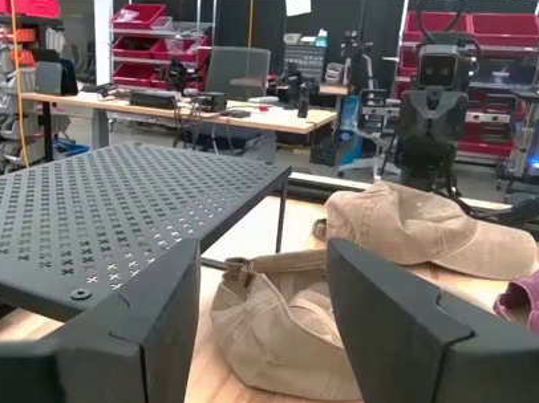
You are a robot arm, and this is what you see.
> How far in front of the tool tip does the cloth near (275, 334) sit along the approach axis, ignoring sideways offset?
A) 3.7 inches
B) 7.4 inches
B
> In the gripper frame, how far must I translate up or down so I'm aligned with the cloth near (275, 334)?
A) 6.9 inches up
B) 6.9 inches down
B
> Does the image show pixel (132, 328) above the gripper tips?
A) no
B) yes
A
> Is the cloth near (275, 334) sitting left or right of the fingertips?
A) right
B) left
A
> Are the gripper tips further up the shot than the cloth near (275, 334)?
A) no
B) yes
B
